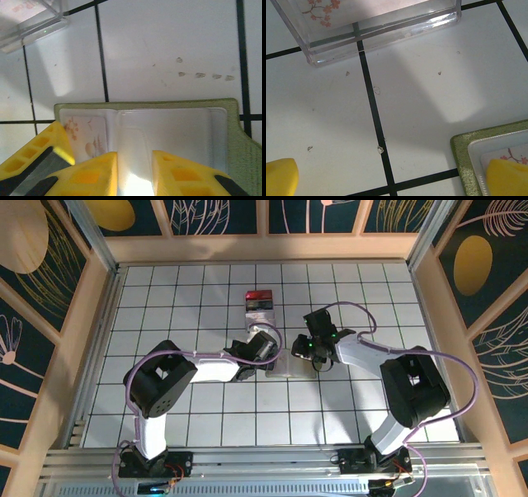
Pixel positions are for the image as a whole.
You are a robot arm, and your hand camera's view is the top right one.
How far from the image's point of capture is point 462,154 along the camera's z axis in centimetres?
10.4

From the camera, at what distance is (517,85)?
11.5 centimetres

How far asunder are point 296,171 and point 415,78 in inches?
3.25

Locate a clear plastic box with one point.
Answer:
(379,30)

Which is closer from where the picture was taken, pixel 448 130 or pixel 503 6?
pixel 448 130

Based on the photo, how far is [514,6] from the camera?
5.21 inches

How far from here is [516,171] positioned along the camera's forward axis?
3.11 inches

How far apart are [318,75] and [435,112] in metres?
0.078

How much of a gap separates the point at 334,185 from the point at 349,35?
9.4 cm

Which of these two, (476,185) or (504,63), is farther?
(504,63)

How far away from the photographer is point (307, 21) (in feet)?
0.377

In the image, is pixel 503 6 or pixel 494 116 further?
pixel 503 6

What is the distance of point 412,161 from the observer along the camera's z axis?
104 mm

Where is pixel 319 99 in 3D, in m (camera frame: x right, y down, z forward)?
(-0.049, 0.001, 0.117)

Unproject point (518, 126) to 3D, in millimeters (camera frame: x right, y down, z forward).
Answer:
(67, 16, 108)

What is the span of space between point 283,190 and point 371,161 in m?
0.043

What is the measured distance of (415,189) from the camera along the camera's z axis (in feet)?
0.329

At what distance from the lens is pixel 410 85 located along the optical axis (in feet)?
0.386
